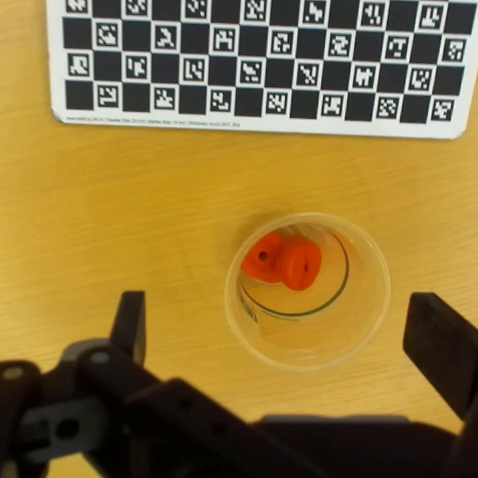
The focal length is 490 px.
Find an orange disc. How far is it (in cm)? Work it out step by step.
Location: (300, 257)
Edge pixels: (289, 288), (307, 239)
Size in the image = sqrt((307 - 289)^2 + (288 - 239)^2) = 52 px
Physical size ≈ 3.8 cm
Depth = focal length * physical size / size in the image = 490 * 3.8 / 52 = 35.8 cm
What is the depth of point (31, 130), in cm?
35.8
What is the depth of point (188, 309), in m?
0.394
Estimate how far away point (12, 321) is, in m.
0.396
